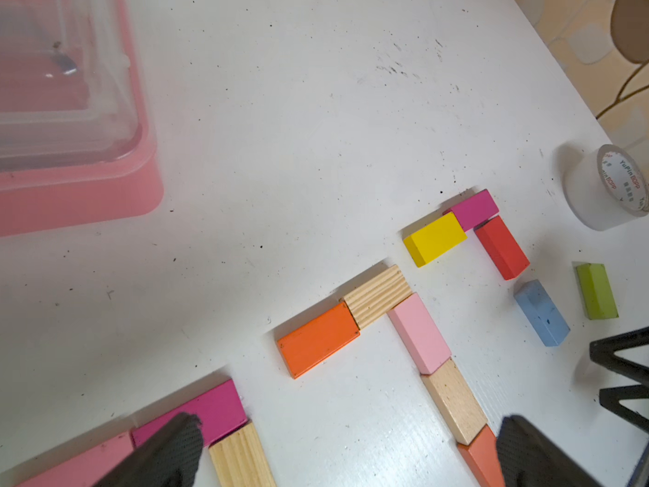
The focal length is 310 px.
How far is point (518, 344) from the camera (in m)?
0.314
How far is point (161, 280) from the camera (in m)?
0.224
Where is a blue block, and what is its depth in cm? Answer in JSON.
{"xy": [536, 304], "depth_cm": 32.2}
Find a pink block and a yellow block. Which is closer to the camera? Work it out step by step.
Pink block: at (413, 321), depth ≈ 26.5 cm
Yellow block: at (441, 234), depth ≈ 30.3 cm
Depths: 26.5 < 30.3
Closer to the camera: pink block
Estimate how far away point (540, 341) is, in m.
0.325
